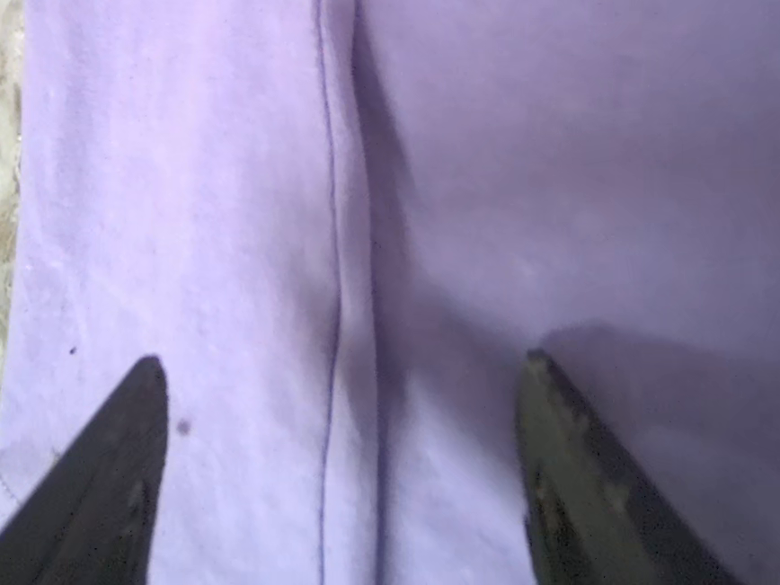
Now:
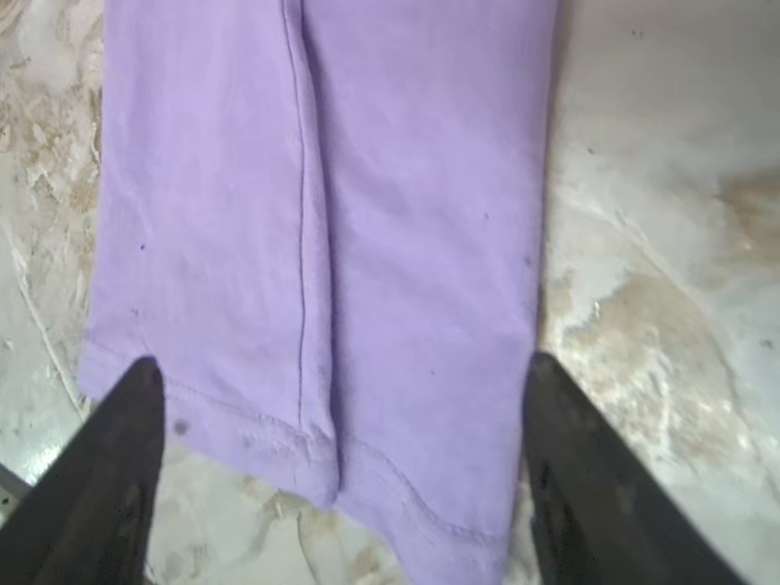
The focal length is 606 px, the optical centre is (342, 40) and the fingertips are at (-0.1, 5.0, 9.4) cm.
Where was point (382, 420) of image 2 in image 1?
out of view
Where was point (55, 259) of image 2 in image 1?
out of view
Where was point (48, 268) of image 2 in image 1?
out of view
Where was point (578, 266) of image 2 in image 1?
out of view
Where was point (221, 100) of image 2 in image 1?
[199, 158]
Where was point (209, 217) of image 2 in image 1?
[173, 330]
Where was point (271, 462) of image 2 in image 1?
out of view
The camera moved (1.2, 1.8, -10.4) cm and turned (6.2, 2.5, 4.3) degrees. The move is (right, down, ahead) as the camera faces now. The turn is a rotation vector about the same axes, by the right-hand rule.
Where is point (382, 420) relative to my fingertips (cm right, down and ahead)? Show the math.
Match in image 1: out of view, so can't triangulate
Depth by eye ~ 19.7 cm
Right of the camera ~ 1.3 cm
Down from the camera ~ 11.6 cm
Offset = (right, down, depth) - fingertips = (1.3, 11.6, 19.7) - (-0.1, 5.0, 9.4) = (1.4, 6.6, 10.3) cm
Would closing now pinch that exact spot? no
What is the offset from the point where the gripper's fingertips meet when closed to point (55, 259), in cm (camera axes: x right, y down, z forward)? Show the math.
Match in image 1: out of view, so can't triangulate
Depth by eye ~ 29.3 cm
Right of the camera ~ -13.9 cm
Down from the camera ~ 9.9 cm
Offset = (right, down, depth) - fingertips = (-13.9, 9.9, 29.3) - (-0.1, 5.0, 9.4) = (-13.8, 4.9, 19.9) cm
Would closing now pinch that exact spot? no
